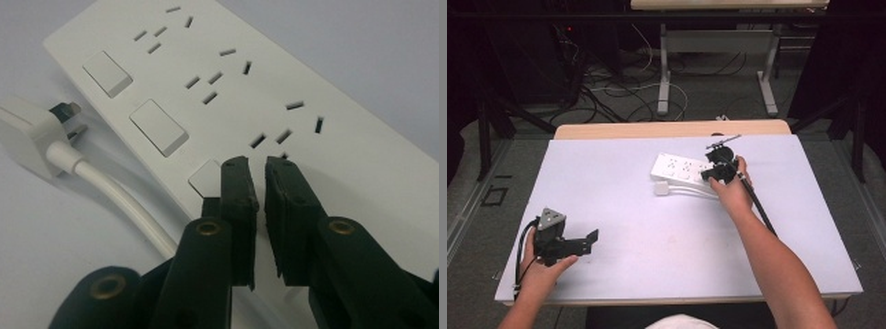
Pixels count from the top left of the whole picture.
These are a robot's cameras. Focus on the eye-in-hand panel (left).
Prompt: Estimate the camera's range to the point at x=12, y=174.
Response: 17.1 cm

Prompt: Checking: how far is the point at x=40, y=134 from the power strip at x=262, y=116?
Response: 10.1 cm

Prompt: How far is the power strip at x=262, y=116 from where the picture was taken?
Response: 12.8 cm

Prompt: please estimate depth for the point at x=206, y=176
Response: 12.3 cm

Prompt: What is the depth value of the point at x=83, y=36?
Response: 16.6 cm

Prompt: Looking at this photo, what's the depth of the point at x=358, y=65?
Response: 16.0 cm

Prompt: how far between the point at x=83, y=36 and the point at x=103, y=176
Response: 8.4 cm

